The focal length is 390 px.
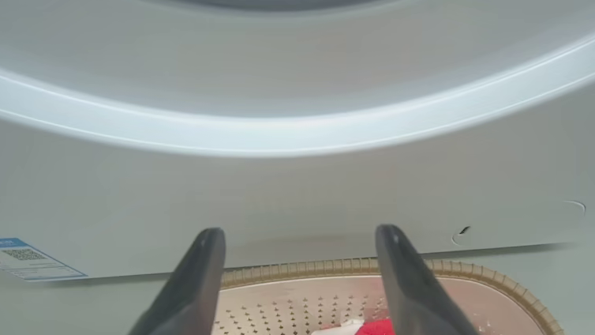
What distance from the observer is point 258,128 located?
184 millimetres

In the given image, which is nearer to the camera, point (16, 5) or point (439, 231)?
point (16, 5)

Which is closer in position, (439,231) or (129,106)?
(129,106)

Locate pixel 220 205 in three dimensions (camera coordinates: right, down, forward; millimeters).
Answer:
(-46, 23, 230)

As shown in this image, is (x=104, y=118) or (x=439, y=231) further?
(x=439, y=231)

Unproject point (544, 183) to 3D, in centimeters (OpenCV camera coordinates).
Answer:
(14.0, 0.9, 21.7)

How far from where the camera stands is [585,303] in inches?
15.79

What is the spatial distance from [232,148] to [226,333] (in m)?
0.18

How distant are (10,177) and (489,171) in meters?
0.25

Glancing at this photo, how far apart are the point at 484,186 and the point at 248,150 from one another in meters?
0.13

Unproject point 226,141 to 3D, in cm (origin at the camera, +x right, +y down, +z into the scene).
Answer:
(-3.4, -1.2, 18.3)

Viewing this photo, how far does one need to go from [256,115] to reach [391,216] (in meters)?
0.12

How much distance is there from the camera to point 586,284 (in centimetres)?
41.2

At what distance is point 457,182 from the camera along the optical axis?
21.4 cm

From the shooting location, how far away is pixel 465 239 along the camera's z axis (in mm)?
299

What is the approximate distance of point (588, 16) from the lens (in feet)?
0.45

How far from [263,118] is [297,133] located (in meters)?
0.02

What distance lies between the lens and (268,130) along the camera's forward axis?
18.4 cm

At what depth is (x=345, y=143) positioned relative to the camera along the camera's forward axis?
183 mm

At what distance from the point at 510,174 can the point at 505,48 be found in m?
0.08

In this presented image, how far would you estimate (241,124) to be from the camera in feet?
0.60
